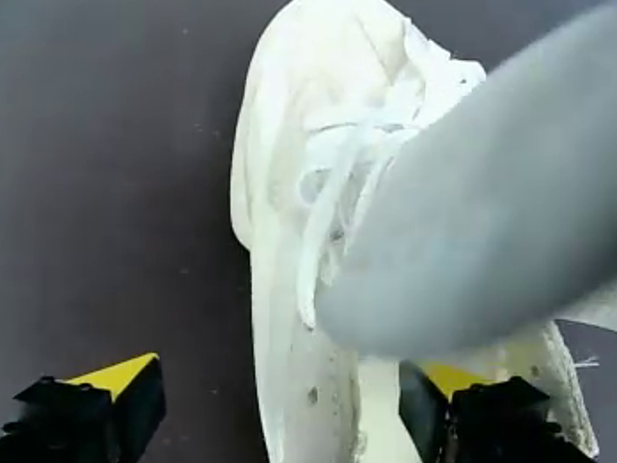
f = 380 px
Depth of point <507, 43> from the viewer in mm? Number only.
206
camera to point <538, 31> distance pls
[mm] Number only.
213
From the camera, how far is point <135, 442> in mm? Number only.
83
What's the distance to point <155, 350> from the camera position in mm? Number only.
158
